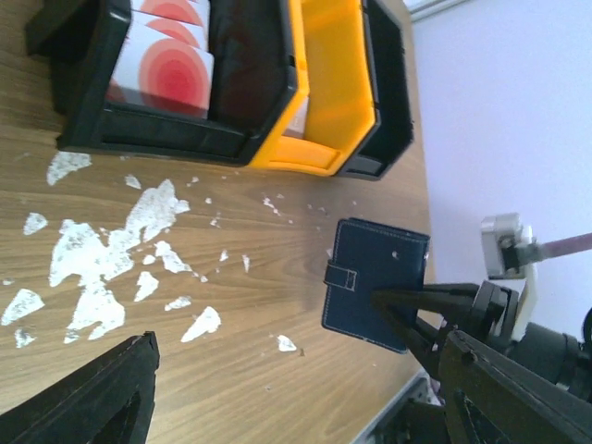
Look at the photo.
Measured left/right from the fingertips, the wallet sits 6.8 centimetres to the right.
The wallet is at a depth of 30.6 centimetres.
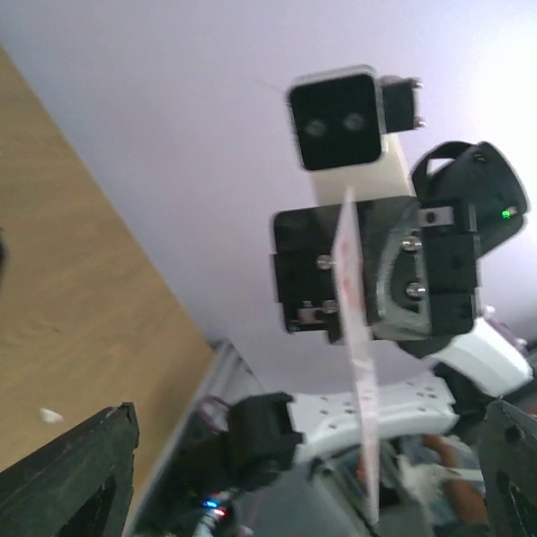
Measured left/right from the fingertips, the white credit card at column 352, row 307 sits 1.3 centimetres to the right.
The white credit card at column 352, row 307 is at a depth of 12.4 centimetres.
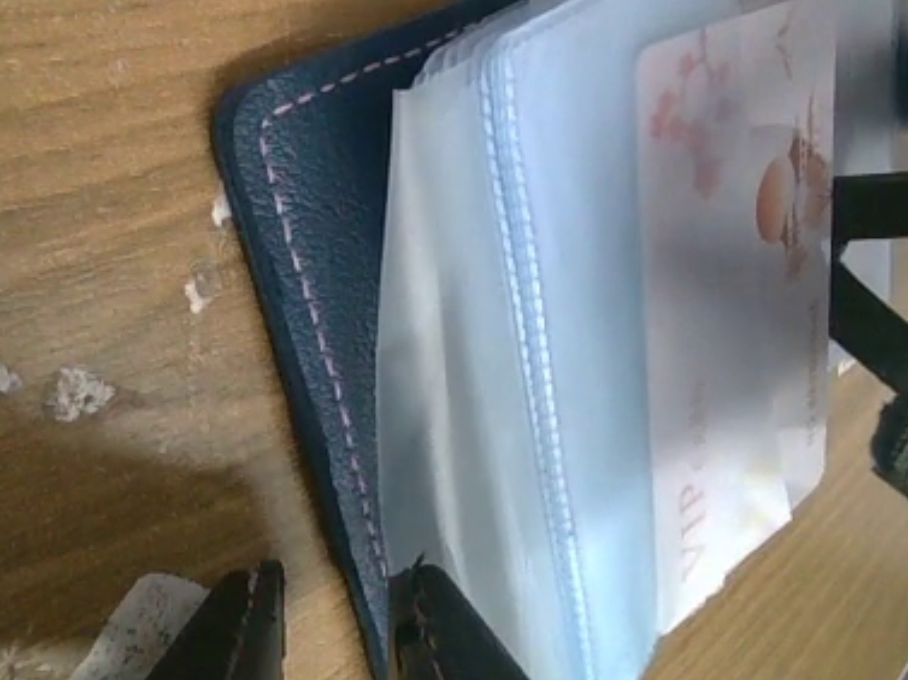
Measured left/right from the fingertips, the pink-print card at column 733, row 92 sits 5.4 centimetres to the right.
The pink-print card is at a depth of 12.6 centimetres.
